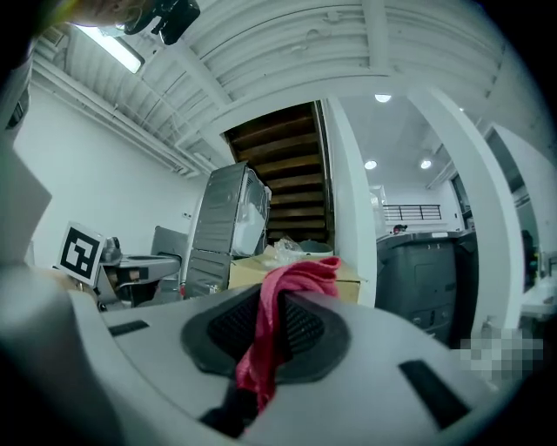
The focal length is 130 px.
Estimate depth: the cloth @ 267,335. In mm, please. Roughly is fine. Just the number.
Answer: 87
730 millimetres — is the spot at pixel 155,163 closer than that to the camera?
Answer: no
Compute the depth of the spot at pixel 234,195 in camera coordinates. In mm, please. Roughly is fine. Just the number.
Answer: 1059
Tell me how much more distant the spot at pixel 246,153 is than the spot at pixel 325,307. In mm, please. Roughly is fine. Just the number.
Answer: 1720
